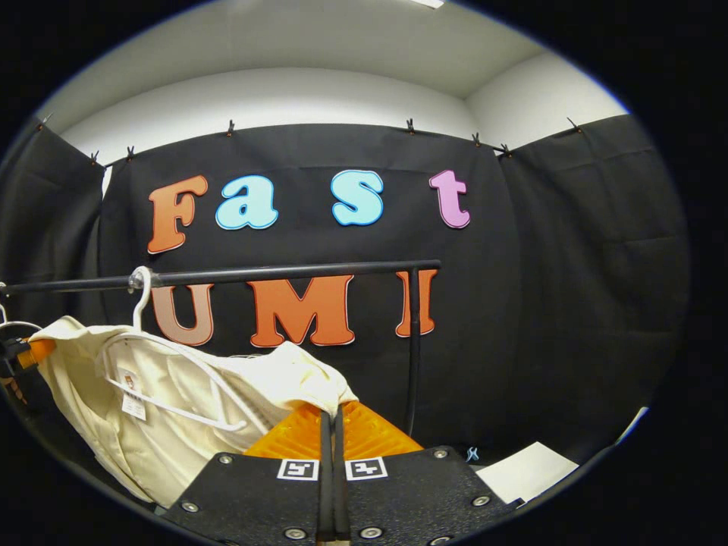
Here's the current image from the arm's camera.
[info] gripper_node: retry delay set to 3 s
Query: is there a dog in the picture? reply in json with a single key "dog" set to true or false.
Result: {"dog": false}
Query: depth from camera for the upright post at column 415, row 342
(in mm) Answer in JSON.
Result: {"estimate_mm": 422}
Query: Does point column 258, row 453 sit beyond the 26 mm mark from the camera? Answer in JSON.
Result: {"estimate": true}
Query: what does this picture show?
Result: it's a fisheye view of a gripper pinching a cream garment by a clothes rack, with colorful letters on a black backdrop behind.
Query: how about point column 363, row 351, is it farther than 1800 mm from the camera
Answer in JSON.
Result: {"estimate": false}
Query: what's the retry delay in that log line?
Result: the retry delay is 3 s.
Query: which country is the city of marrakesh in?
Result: morocco
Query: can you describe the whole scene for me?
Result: a gripper with orange fingers is holding part of a cream-colored garment next to a black clothes rack with white hangers. behind it, black fabric is hung up as a backdrop, with big colorful letters on it spelling "fast umi". the walls and ceiling above the fabric are pale.
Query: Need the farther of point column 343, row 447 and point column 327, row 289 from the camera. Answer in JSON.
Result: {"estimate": "point column 327, row 289"}
